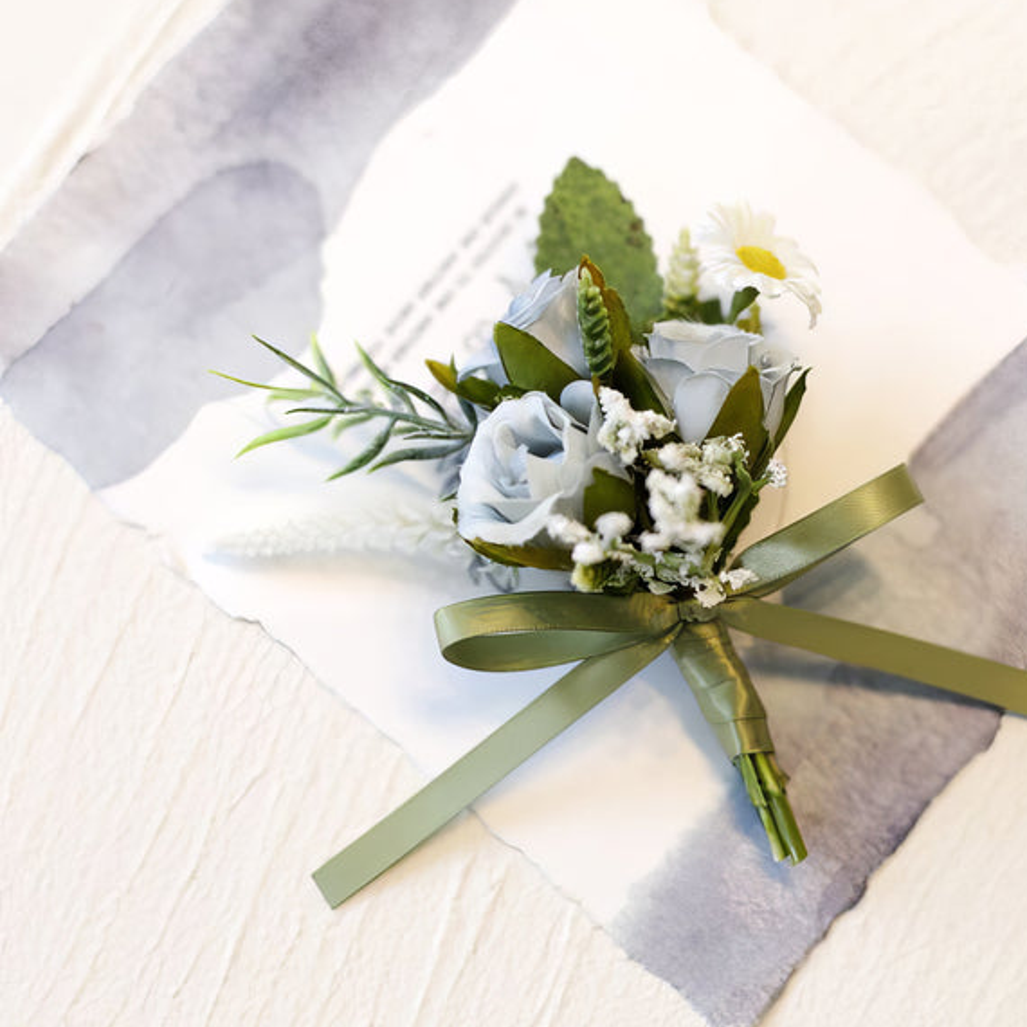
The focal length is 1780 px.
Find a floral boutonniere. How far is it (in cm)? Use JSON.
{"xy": [627, 490], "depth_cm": 28.5}
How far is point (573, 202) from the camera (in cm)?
33.1
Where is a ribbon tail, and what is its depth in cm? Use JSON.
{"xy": [925, 663], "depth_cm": 31.8}
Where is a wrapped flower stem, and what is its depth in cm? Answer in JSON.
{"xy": [739, 725], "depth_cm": 30.3}
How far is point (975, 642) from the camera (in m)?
0.324
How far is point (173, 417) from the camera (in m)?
0.326
